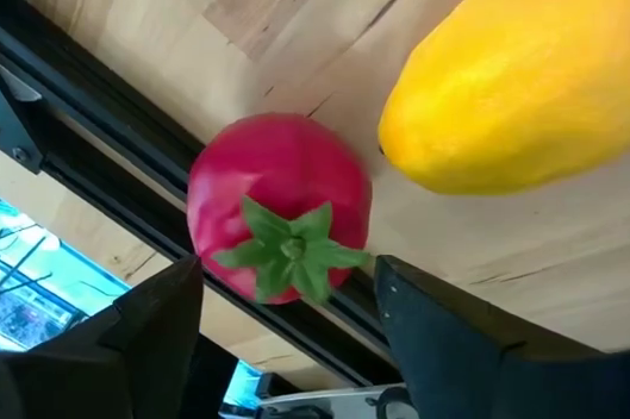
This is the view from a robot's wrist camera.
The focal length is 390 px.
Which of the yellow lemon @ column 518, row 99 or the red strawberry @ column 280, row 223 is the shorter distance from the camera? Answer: yellow lemon
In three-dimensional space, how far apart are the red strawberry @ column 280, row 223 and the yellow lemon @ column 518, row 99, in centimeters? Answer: 6.4
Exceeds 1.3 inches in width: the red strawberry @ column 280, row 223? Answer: Yep.
